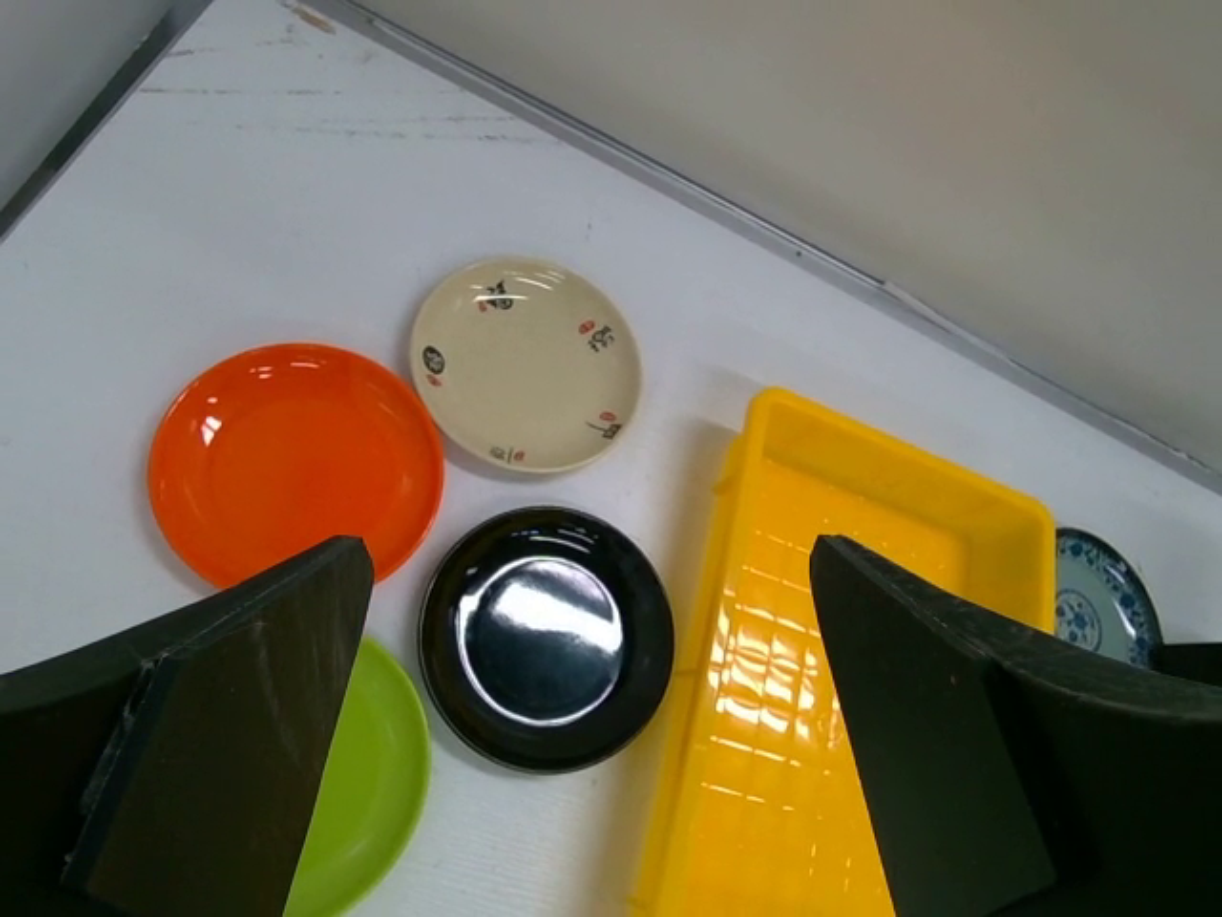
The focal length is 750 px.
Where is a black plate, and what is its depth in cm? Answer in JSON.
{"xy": [545, 619], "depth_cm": 43.6}
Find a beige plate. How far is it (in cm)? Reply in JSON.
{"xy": [524, 354], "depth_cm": 49.2}
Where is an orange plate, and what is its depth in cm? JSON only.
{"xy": [298, 444], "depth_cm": 42.2}
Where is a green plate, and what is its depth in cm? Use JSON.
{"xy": [375, 778], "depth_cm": 38.3}
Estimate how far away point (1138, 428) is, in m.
0.689
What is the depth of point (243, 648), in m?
0.101
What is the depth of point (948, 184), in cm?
53.8
